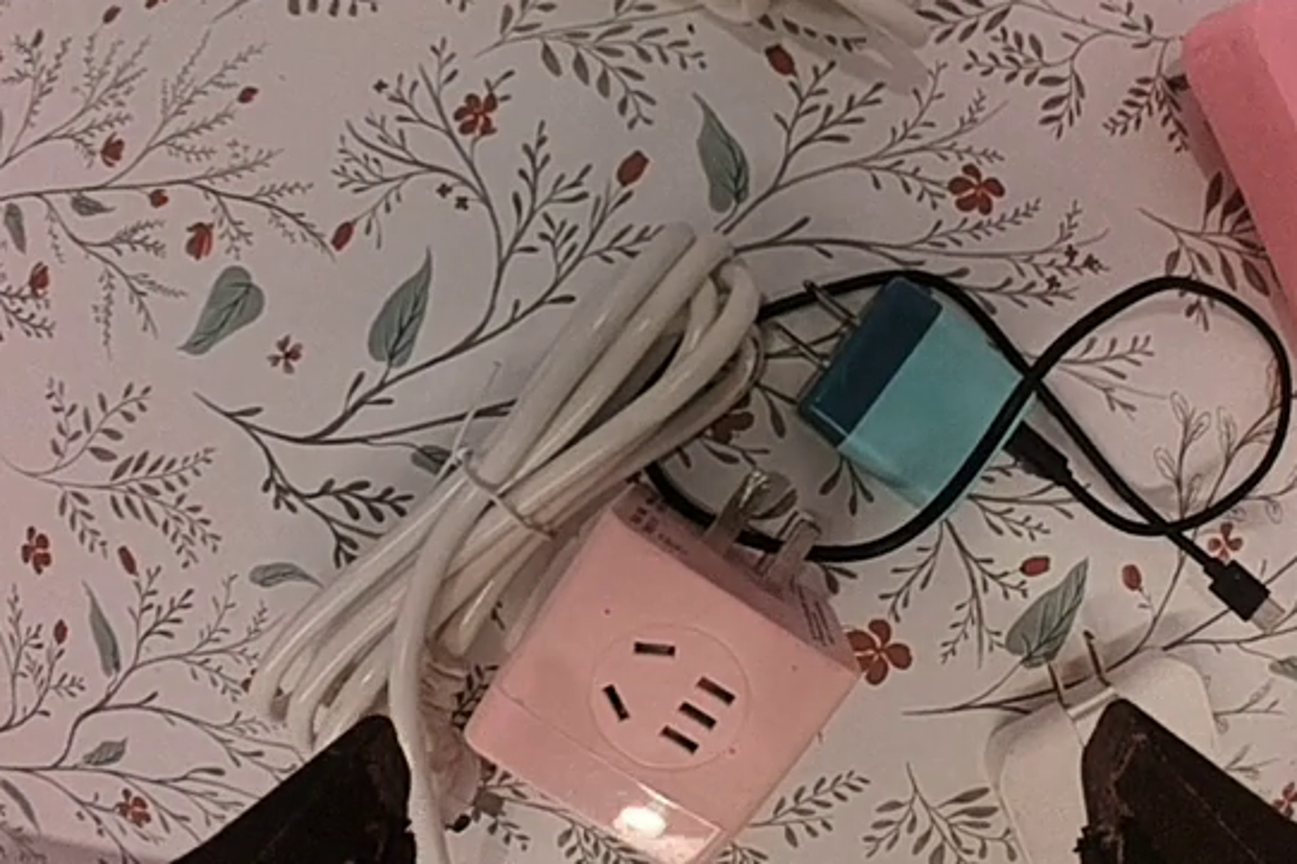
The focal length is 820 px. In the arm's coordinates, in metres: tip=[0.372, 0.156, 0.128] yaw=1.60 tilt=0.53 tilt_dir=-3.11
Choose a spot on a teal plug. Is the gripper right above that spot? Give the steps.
Teal plug: at (912, 405)
Spot straight below the gripper: (744, 653)
Offset right in the image ≈ 0.039 m
Offset up in the image ≈ 0.046 m
Image right, in the arm's axes = (cos(yaw), sin(yaw)) = (cos(1.60), sin(1.60)) = (-0.029, 1.000)
Image up, in the arm's axes = (-sin(yaw), cos(yaw)) = (-1.000, -0.029)
Move = offset right × image right + offset up × image up = 0.039 × (-0.029, 1.000) + 0.046 × (-1.000, -0.029) = (-0.047, 0.038) m
New position = tip + move = (0.372, 0.156) + (-0.047, 0.038) = (0.325, 0.194) m
Length of the move = √((-0.047)² + 0.038²) = 0.060 m
Lined up (within 0.02 m)? 0.060 ≥ 0.02, so no
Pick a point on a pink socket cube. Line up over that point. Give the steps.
Pink socket cube: at (661, 697)
Spot straight below the gripper: (744, 653)
Offset right in the image ≈ -0.016 m
Offset up in the image ≈ -0.010 m
Image right, in the arm's axes = (cos(yaw), sin(yaw)) = (cos(1.60), sin(1.60)) = (-0.029, 1.000)
Image up, in the arm's axes = (-sin(yaw), cos(yaw)) = (-1.000, -0.029)
Move = offset right × image right + offset up × image up = -0.016 × (-0.029, 1.000) + (-0.010) × (-1.000, -0.029) = (0.010, -0.016) m
New position = tip + move = (0.372, 0.156) + (0.010, -0.016) = (0.382, 0.140) m
Length of the move = √(0.010² + (-0.016)²) = 0.019 m
Already lined up (within 0.02 m)? 0.019 < 0.02, so yes
